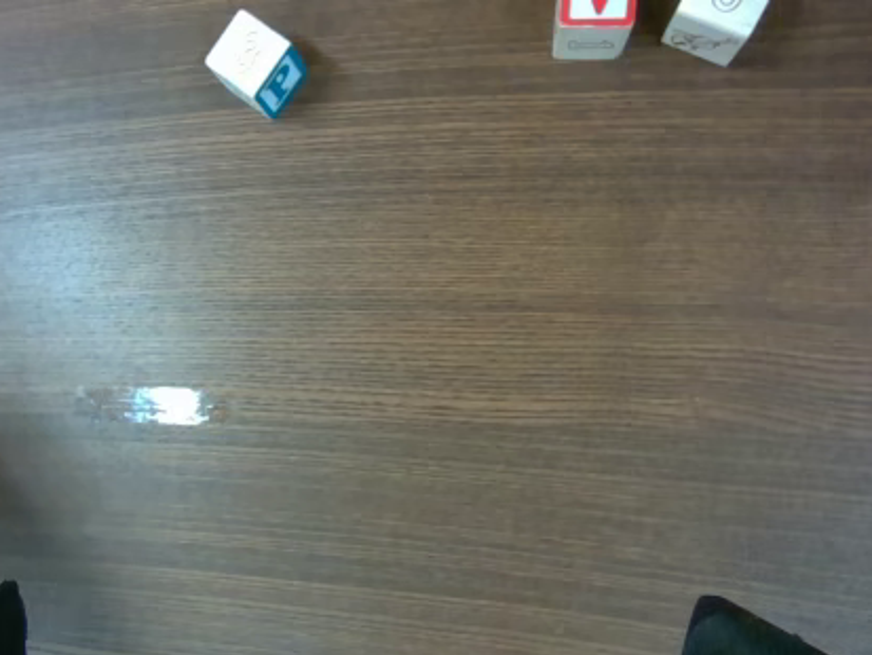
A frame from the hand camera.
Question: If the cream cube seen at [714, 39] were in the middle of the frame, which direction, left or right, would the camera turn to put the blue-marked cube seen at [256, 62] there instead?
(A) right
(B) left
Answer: (B) left

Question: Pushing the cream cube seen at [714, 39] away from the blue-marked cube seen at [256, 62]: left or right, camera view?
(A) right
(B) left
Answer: (A) right

